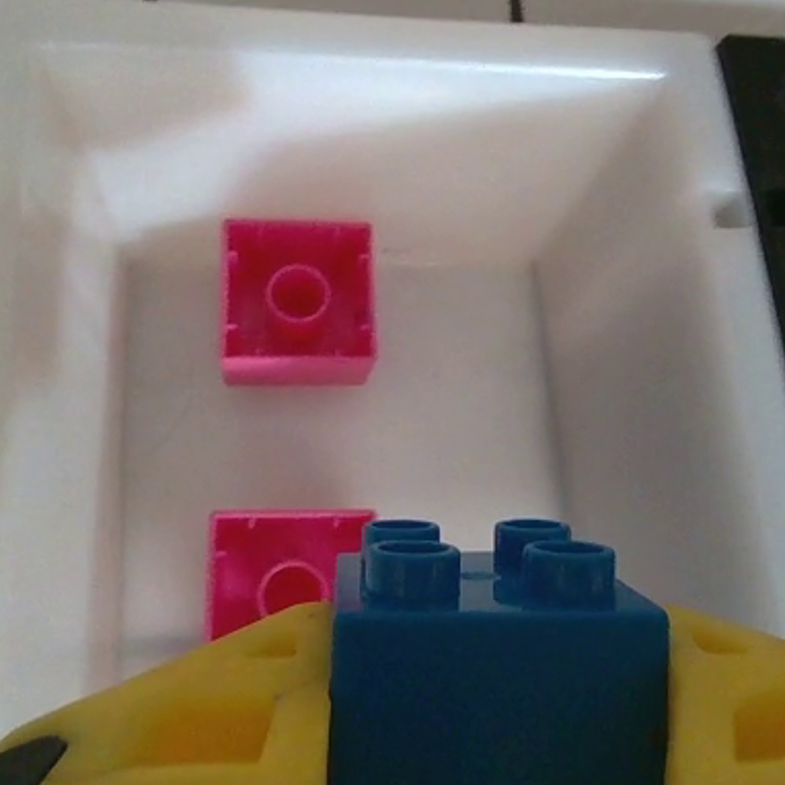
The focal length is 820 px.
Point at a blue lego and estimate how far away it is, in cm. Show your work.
Position in the image: (514, 652)
Endpoints: (331, 681), (666, 681)
Size in the image = 666 - 331 = 335 px
Actual size: about 2.3 cm
Depth = focal length * actual size / size in the image = 820 * 2.3 / 335 = 5.6 cm
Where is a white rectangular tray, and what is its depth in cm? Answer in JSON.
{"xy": [582, 370], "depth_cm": 18.3}
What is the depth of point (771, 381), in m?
0.12
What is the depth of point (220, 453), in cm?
18.1
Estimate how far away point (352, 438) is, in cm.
18.5
